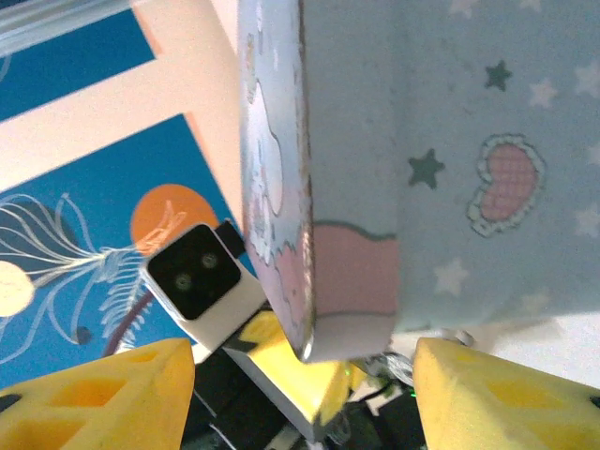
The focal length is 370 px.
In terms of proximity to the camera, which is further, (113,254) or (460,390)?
(113,254)

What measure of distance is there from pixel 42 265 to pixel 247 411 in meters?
0.652

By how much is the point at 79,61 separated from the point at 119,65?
68 mm

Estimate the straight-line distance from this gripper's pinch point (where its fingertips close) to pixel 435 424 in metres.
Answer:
0.033

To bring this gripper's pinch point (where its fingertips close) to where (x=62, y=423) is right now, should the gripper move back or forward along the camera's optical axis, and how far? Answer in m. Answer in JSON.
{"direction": "back", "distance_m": 0.034}

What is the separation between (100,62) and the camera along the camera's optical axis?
665mm

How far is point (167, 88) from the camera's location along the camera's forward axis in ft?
2.259

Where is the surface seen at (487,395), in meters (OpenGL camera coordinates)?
(0.034, -0.031, -0.066)

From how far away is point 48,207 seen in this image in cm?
66.1

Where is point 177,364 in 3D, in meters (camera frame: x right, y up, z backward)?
(-0.028, -0.032, -0.084)

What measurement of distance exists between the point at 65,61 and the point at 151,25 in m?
0.166

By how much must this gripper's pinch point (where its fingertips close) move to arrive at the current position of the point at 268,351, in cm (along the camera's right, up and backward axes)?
(-1.3, -1.5, -4.8)

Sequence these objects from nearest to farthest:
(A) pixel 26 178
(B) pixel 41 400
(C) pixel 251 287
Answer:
(B) pixel 41 400 → (C) pixel 251 287 → (A) pixel 26 178

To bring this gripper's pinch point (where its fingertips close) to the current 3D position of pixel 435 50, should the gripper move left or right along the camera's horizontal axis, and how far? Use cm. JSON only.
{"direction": "right", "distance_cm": 2.7}

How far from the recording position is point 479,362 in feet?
0.253

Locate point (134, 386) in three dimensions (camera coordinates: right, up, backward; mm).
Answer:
(-30, -30, -68)

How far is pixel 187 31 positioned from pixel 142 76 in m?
0.120

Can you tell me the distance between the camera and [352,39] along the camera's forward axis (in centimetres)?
7.2

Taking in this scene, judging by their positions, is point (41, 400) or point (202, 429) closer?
point (41, 400)

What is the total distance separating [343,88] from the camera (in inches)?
2.82

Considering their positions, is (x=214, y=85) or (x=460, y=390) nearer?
(x=460, y=390)

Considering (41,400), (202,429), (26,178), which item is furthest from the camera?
(26,178)

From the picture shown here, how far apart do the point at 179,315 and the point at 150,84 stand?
0.618m

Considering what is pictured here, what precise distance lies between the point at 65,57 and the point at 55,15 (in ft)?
0.216

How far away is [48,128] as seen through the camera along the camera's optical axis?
656 mm

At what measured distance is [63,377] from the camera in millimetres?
70

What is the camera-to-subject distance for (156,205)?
695mm
